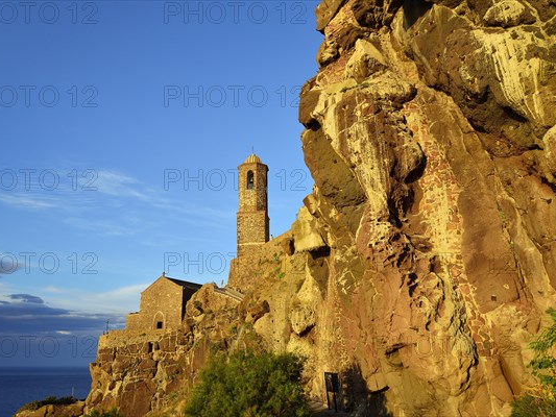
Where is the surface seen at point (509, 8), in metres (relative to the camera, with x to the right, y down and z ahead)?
(5.73, -4.95, 12.08)

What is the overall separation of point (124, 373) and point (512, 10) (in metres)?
32.4

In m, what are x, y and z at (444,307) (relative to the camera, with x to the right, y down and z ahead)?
(4.85, 2.86, 14.12)

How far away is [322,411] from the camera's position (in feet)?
58.9

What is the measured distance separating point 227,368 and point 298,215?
1053 centimetres

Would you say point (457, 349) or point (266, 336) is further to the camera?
point (266, 336)

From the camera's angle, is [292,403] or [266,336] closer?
[292,403]

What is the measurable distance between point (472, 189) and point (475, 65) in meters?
3.92

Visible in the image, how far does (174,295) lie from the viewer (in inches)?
1564

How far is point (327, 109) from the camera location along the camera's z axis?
17236 mm

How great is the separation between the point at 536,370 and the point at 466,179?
5720 millimetres

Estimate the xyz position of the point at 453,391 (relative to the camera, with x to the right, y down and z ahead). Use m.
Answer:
(4.89, 5.11, 13.57)

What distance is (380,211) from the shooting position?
15.3m

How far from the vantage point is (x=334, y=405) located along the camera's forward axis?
17369mm

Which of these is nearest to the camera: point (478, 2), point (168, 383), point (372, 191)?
point (478, 2)

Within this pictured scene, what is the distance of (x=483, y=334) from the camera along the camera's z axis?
13.9m

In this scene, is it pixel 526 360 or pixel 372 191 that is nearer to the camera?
pixel 526 360

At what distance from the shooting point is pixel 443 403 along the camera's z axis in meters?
13.7

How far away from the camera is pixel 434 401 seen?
45.3 ft

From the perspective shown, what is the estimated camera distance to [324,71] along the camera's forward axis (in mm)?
19177

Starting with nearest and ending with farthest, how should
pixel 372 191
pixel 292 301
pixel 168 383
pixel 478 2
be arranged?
pixel 478 2, pixel 372 191, pixel 292 301, pixel 168 383

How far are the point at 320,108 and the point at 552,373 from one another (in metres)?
10.8

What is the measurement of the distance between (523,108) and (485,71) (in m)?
1.40
